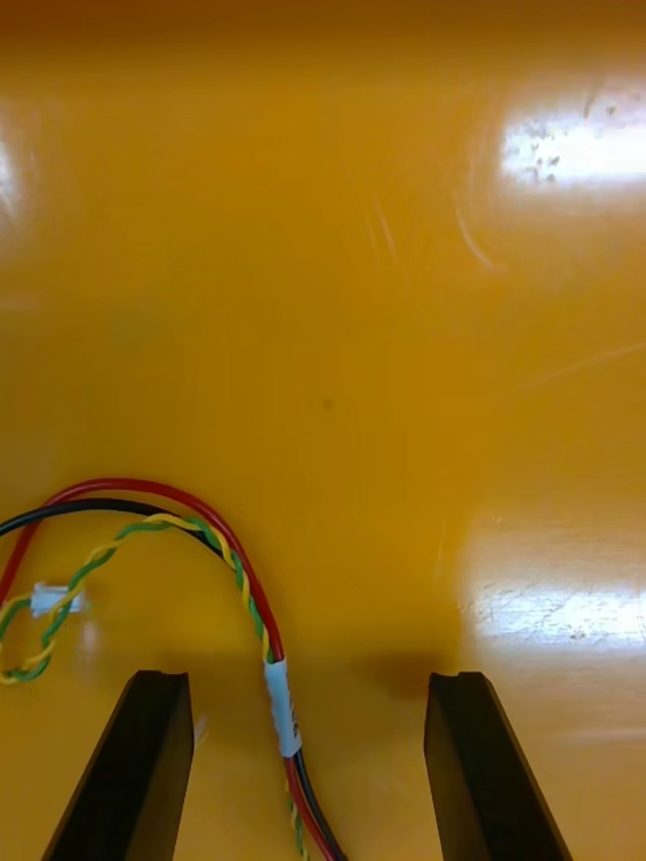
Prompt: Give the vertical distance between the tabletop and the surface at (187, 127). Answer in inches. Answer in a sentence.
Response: Relative to the tabletop, the height of the surface at (187, 127) is 0.0 in.

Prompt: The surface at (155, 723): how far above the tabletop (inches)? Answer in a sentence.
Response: The surface at (155, 723) is 0.7 in above the tabletop.

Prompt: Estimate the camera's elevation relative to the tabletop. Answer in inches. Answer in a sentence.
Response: The camera is 3.4 in above the tabletop.

